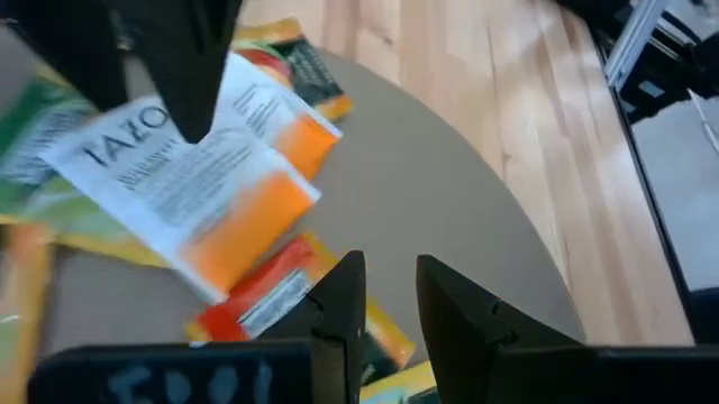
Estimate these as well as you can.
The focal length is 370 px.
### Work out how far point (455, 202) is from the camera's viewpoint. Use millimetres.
~219 mm

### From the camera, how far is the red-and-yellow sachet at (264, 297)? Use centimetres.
~14.5 cm

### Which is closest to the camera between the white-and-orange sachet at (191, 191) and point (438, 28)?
The white-and-orange sachet at (191, 191)

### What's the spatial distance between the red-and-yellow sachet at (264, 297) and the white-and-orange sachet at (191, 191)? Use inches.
~2.1 in

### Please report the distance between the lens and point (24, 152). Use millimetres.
~127 mm

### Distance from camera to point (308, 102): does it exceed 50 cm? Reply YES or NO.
NO

